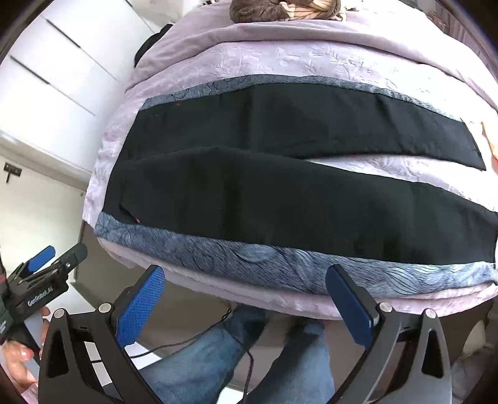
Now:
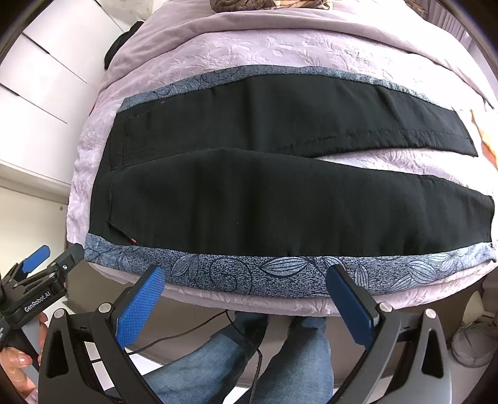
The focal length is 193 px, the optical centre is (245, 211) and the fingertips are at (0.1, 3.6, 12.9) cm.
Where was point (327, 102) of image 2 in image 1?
[321, 109]
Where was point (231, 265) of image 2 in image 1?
[211, 247]
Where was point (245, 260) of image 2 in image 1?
[223, 244]
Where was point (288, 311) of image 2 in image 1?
[260, 301]
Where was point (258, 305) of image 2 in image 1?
[233, 291]
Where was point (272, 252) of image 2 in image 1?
[247, 239]
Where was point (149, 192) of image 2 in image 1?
[155, 180]
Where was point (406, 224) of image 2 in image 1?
[388, 228]
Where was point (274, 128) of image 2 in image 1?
[267, 131]
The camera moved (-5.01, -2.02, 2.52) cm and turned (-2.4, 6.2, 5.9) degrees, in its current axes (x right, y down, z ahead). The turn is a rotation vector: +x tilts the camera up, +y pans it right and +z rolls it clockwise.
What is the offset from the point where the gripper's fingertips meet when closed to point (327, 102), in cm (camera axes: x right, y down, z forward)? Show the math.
In image 1: (321, 109)
Lens distortion: too large to triangulate
Estimated depth ~ 24.6 cm
Right of the camera ~ 12.8 cm
Down from the camera ~ -17.0 cm
Offset = (right, down, depth) - fingertips = (12.8, -17.0, 24.6) - (0.1, 3.6, 12.9) = (12.7, -20.6, 11.7) cm
Between the fingers? no
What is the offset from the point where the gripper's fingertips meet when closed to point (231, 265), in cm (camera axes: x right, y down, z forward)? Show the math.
In image 1: (211, 247)
Lens distortion: small
Corrected for the turn = (211, 247) rotated by (2.4, -6.2, -5.9) degrees = (193, 244)
Shift in x = 193 - 231 = -38 px
Pixels from centre = 193 - 245 = -52 px
Depth = (focal length * move right - pixels from centre * move ahead) / shift = (193 * (-5.01) - (-52) * 2.52) / (-38) = (-966.93 - (-131.04)) / (-38) = -835.89 / (-38) = 22.0 cm
Right of the camera ~ -1.6 cm
Down from the camera ~ 6.4 cm
Offset = (right, down, depth) - fingertips = (-1.6, 6.4, 22.0) - (0.1, 3.6, 12.9) = (-1.7, 2.8, 9.1) cm
Between the fingers? no
